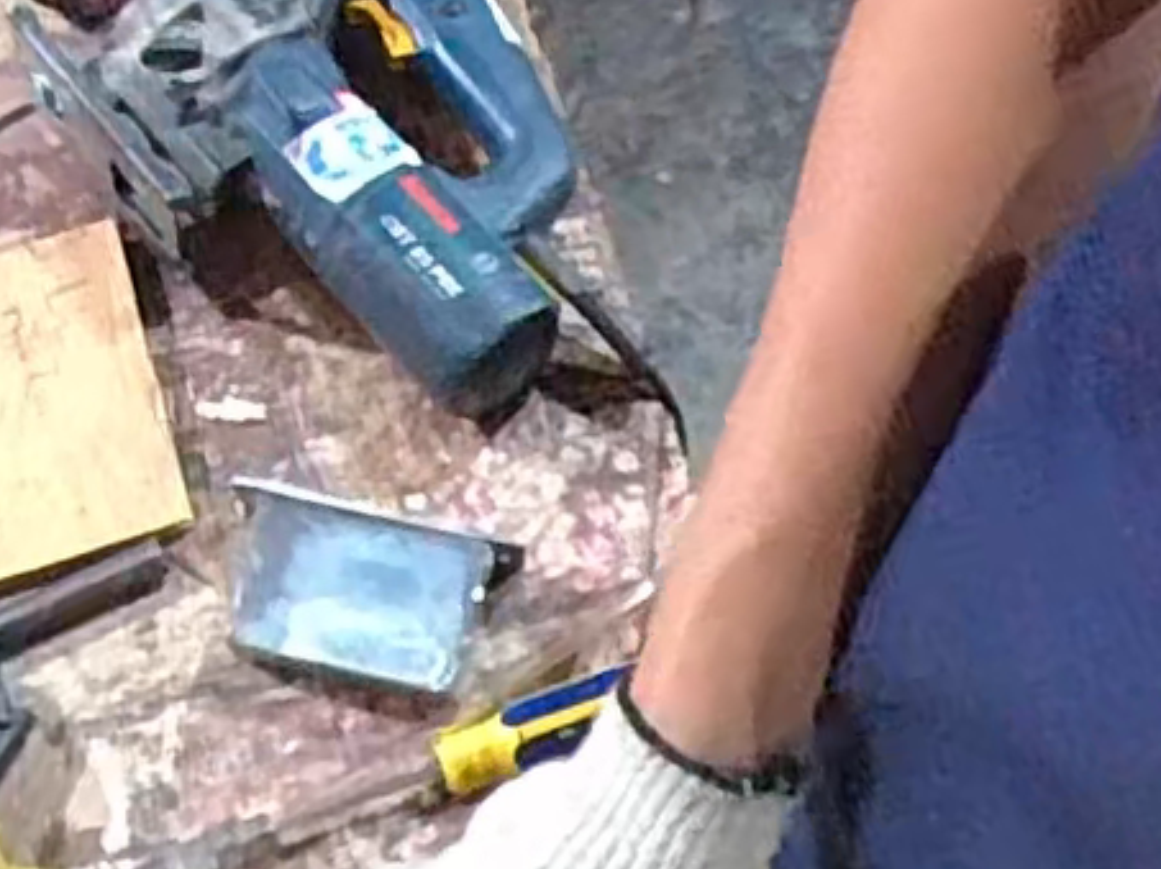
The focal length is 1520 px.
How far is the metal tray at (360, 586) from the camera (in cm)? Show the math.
Opposite edges: (231, 487), (522, 560)
Physical size ~ 11.5 cm
Size in the image = sqrt((522 - 231)**2 + (560 - 487)**2) = 300 px
Depth = focal length * physical size / size in the image = 1520 * 11.5 / 300 = 58.3 cm
